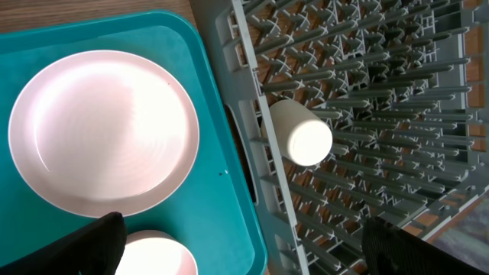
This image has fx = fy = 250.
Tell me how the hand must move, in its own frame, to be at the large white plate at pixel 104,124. left by 6.3 inches, then down by 1.5 inches, then forward by 7.4 inches
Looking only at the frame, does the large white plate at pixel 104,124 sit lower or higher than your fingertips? higher
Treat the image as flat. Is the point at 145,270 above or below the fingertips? below
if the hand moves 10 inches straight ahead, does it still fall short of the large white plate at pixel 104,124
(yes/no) no
